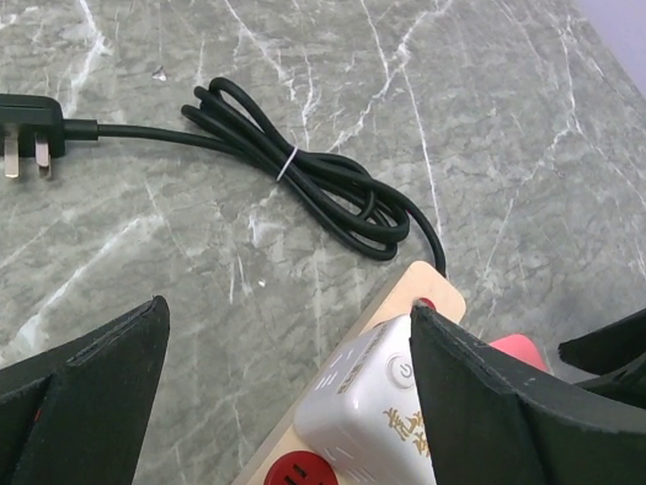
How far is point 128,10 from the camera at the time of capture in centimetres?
33.7

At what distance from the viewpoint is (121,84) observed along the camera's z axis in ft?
1.00

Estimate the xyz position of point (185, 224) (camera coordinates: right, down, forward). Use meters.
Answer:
(-0.081, -0.010, 0.281)

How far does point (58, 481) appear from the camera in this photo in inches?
3.27

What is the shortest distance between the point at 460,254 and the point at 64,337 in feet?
0.88

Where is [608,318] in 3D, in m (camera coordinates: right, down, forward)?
(0.235, 0.063, 0.400)

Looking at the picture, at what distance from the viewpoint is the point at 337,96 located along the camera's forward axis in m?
0.39

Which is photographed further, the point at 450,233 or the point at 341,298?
the point at 450,233

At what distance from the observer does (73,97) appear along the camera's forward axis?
0.29m

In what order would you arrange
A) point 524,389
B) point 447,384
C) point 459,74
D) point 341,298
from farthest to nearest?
point 459,74 → point 341,298 → point 447,384 → point 524,389

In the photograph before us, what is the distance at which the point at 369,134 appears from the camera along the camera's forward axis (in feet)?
1.25

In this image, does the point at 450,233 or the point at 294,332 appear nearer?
the point at 294,332

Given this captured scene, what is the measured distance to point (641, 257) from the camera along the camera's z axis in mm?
460

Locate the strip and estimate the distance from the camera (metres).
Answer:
[426,288], 0.295 metres

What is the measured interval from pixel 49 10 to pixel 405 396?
32.2 centimetres

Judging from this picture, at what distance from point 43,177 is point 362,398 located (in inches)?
8.15

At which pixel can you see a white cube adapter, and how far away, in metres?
[389, 408], 0.181 metres

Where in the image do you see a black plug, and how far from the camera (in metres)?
[27, 124], 0.236 metres

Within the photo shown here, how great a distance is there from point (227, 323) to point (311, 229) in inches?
3.44

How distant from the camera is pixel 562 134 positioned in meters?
0.50
